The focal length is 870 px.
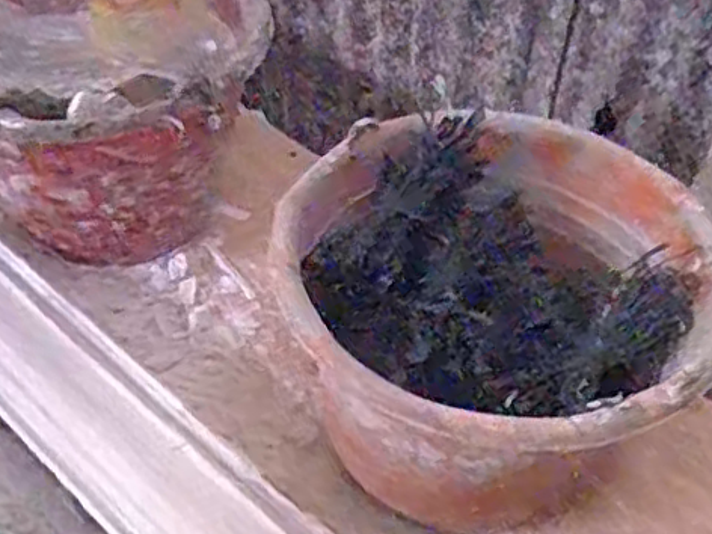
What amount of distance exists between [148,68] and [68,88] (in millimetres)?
62

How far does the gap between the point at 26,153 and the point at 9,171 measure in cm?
4.3

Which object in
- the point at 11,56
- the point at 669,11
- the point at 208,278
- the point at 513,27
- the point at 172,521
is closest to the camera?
the point at 172,521

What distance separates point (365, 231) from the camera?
21.85 inches

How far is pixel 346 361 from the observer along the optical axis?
0.456m

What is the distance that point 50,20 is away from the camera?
0.636 m

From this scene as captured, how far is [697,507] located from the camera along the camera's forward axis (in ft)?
2.028

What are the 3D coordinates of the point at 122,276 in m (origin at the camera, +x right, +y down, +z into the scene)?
(-0.203, 0.009, 0.741)

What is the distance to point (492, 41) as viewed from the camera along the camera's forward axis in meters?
1.222

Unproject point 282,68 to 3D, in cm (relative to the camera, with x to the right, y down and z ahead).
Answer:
(-12.6, -33.8, 147.7)

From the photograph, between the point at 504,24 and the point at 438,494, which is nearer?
the point at 438,494

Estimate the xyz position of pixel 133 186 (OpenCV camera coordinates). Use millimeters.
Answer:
(-175, -63, 669)

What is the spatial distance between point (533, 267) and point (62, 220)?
381mm

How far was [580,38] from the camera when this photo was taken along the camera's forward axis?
1.152 meters

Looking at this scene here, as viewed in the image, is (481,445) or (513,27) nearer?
(481,445)

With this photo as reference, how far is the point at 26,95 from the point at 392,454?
0.371 meters

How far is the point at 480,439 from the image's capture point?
1.453 ft

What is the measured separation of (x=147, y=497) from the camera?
55.3cm

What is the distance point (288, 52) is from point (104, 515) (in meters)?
1.056

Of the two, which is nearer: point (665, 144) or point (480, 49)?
point (665, 144)

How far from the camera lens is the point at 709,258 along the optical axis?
0.544 m

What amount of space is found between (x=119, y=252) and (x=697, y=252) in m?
0.452

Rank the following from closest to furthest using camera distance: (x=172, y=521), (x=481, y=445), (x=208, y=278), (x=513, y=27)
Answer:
1. (x=481, y=445)
2. (x=172, y=521)
3. (x=208, y=278)
4. (x=513, y=27)
